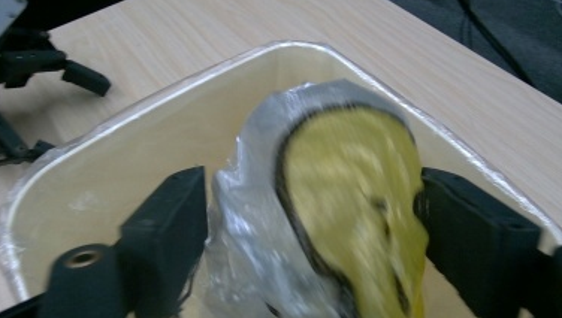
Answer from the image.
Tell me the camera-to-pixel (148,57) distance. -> Around 36.5cm.
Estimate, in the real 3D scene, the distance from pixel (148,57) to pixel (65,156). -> Roughly 27.0cm.
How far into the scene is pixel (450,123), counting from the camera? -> Roughly 32.3cm from the viewpoint.
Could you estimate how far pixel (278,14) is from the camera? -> Pixel (278,14) sits about 40.8cm away.
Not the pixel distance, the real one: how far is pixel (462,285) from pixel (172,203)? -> Around 7.1cm.
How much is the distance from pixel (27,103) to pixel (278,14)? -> Approximately 29.3cm.
